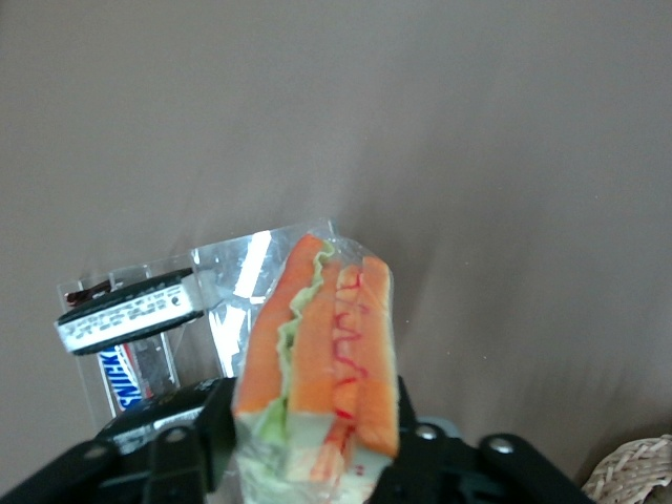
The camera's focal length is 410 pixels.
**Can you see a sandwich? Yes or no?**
yes

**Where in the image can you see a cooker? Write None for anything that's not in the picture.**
None

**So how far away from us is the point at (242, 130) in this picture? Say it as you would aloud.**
thirty-six centimetres

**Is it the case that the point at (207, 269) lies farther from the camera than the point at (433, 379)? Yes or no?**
no

